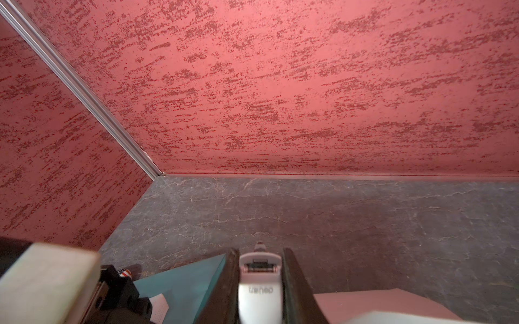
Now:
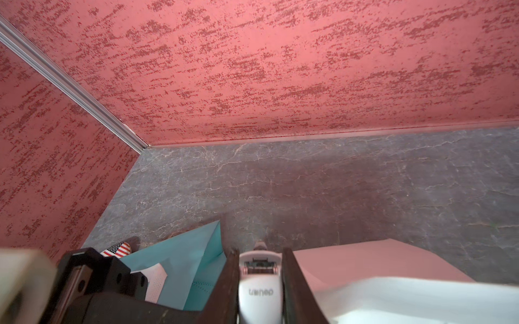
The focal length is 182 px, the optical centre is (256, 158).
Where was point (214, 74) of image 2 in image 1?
[233, 114]
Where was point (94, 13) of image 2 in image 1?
[139, 61]
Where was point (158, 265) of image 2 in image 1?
[161, 295]
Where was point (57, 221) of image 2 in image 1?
[66, 240]
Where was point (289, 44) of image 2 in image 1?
[301, 94]
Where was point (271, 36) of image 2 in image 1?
[286, 87]
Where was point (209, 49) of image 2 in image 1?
[231, 93]
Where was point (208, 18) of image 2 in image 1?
[232, 70]
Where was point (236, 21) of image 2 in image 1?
[256, 73]
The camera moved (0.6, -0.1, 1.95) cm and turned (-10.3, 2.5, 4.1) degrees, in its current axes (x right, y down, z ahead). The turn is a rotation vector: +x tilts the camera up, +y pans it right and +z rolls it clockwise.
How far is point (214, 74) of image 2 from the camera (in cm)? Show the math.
In image 1: (233, 114)
Lens distortion: small, but non-square pixels can throw off triangulation
Estimated depth ≈ 42.0 cm
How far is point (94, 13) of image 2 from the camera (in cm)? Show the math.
In image 1: (139, 61)
Lens distortion: small, but non-square pixels can throw off triangulation
Estimated depth ≈ 36.6 cm
